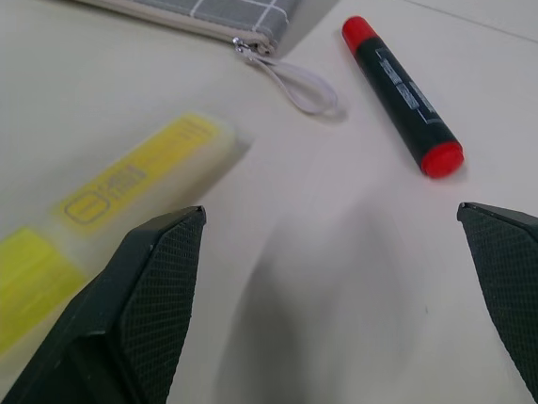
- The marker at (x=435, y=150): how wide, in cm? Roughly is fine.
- Best guess: 2cm.
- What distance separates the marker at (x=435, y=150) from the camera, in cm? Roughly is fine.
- 15cm or so.
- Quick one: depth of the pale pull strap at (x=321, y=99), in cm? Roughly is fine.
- Around 19cm.
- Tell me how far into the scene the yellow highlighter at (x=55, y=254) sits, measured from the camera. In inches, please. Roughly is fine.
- About 4in.
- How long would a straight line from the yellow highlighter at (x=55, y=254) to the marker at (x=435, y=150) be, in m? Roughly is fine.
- I'd say 0.14m.
